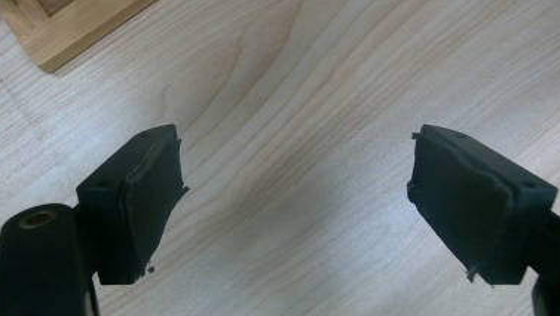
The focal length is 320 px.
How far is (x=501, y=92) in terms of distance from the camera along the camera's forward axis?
0.592 ft

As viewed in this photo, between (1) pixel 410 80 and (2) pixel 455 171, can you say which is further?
(1) pixel 410 80

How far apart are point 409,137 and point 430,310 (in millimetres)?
90

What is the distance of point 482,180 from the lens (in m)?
0.075

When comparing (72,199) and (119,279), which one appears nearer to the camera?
(119,279)

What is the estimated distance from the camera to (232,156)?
172 millimetres

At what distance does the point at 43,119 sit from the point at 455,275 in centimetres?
23.4

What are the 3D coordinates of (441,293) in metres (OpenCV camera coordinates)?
(0.083, 0.070, 0.167)

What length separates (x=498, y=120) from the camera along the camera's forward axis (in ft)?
0.586

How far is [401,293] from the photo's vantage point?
167mm

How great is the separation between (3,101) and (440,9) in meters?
0.251

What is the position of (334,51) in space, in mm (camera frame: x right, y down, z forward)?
(31, -60, 181)

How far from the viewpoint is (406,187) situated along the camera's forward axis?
173 millimetres

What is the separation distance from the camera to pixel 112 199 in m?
0.069

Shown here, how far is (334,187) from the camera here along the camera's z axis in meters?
0.172

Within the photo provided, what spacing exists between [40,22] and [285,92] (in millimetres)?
136

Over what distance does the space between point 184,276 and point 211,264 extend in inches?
0.58

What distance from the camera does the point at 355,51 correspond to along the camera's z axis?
0.181 metres

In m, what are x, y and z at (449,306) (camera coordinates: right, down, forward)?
(0.087, 0.076, 0.167)

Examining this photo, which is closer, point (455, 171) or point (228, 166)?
point (455, 171)

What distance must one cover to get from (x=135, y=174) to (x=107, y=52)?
0.135m
